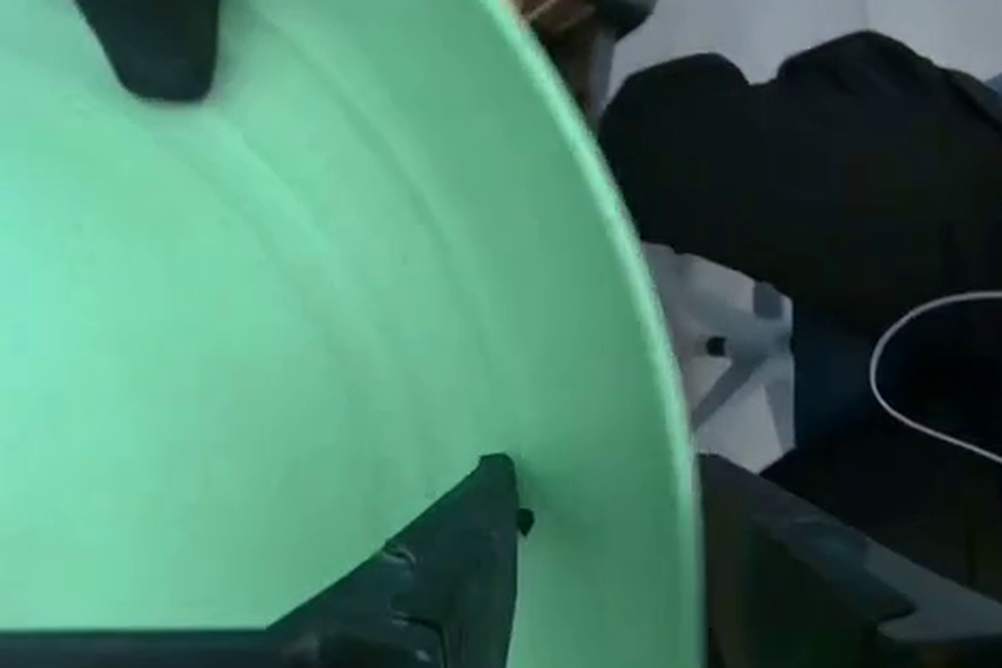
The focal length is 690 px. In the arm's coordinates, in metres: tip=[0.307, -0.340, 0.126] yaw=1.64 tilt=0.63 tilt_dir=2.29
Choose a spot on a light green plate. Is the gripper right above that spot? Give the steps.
Light green plate: at (252, 301)
Spot straight below the gripper: (607, 491)
Offset right in the image: about -0.047 m
Offset up in the image: about 0.033 m
Image right, in the arm's axes = (cos(yaw), sin(yaw)) = (cos(1.64), sin(1.64)) = (-0.069, 0.998)
Image up, in the arm's axes = (-sin(yaw), cos(yaw)) = (-0.998, -0.069)
Move = offset right * image right + offset up * image up = -0.047 * (-0.069, 0.998) + 0.033 * (-0.998, -0.069) = (-0.030, -0.049) m
Goal = tip + move = (0.307, -0.340) + (-0.030, -0.049) = (0.277, -0.389) m
Length of the move = sqrt((-0.030)^2 + (-0.049)^2) = 0.057 m
Lined up (within 0.02 m)? 0.057 >= 0.02, so no
